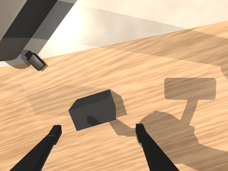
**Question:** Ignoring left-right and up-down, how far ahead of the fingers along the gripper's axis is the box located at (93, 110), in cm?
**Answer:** 6.2 centimetres forward.

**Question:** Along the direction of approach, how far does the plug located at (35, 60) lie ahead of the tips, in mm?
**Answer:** Estimated 114 millimetres.

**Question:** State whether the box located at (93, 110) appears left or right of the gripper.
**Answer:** For the box located at (93, 110), it's left.

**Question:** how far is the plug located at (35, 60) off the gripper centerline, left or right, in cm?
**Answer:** 11.1 centimetres to the left, approximately.

